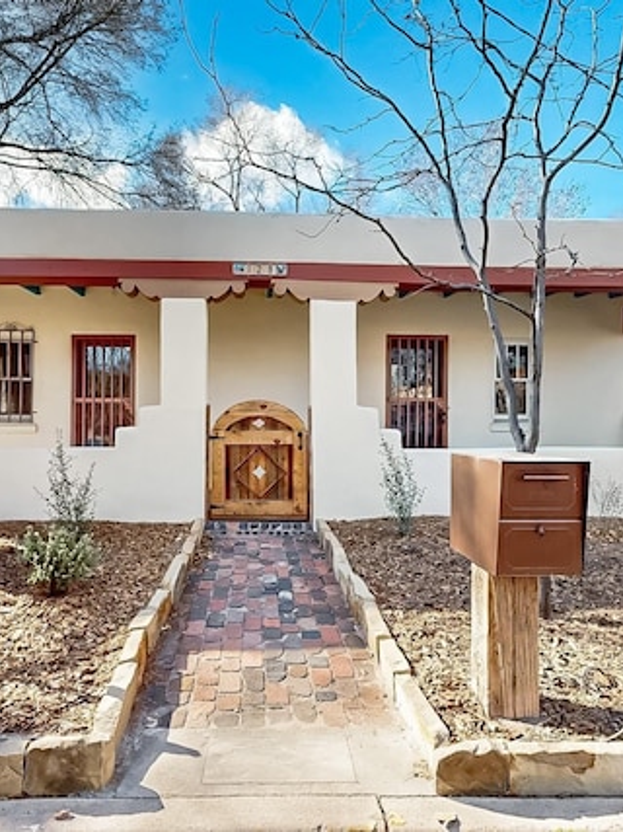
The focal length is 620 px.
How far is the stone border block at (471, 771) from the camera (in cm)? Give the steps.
Endpoints: (432, 765), (510, 765)
True span ≈ 34.0 cm
Span in the image = 510 - 432 = 78 px
Depth = focal length × true span / span in the image = 620 × 34.0 / 78 = 270.3 cm
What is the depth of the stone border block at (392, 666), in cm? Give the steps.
Endpoints: (379, 642), (395, 698)
True span ≈ 34.6 cm
Span in the image = √((395 - 379)² + (698 - 642)²) = 58 px
Depth = focal length × true span / span in the image = 620 × 34.6 / 58 = 369.9 cm
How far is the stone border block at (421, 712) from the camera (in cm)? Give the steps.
Endpoints: (395, 676), (439, 748)
True span ≈ 42.2 cm
Span in the image = √((439 - 395)² + (748 - 676)²) = 84 px
Depth = focal length × true span / span in the image = 620 × 42.2 / 84 = 311.5 cm
